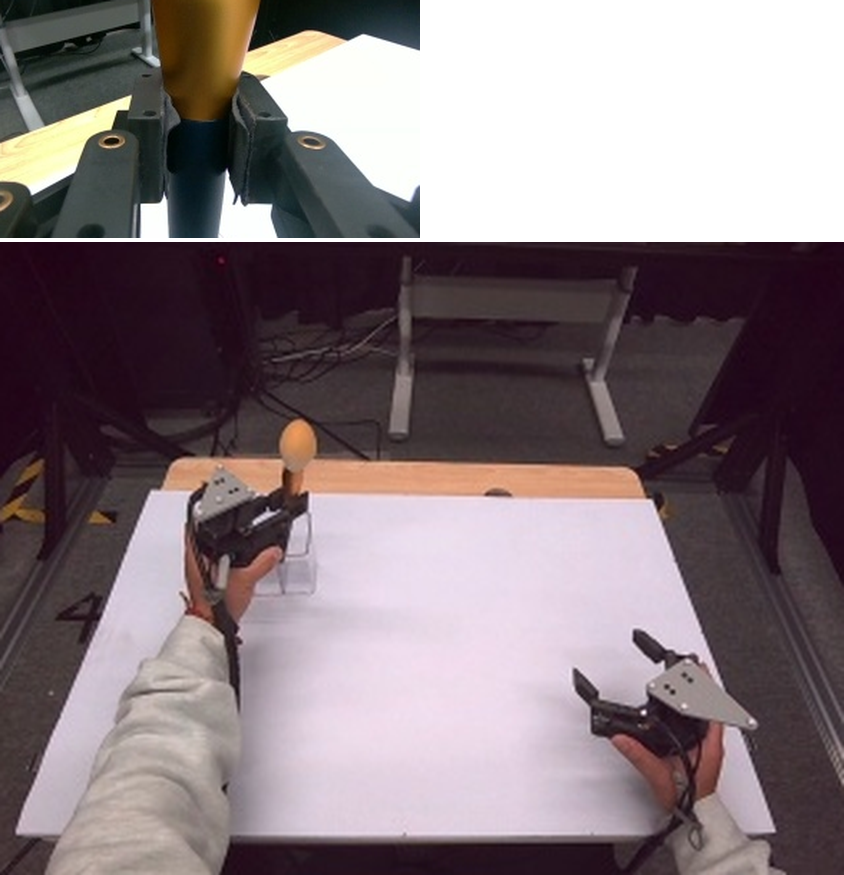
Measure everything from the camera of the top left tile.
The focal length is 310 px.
depth to the copper-headed utensil at (207, 29): 0.08 m
point (131, 53) camera depth: 1.97 m
distance from camera to point (45, 63): 1.83 m
point (274, 26) depth (from camera): 1.51 m
point (1, 135) → the copper-headed utensil at (207, 29) length: 1.56 m
point (368, 5) depth from viewpoint: 1.11 m
est. distance point (346, 230) to point (368, 5): 1.24 m
point (346, 230) depth (from camera): 0.05 m
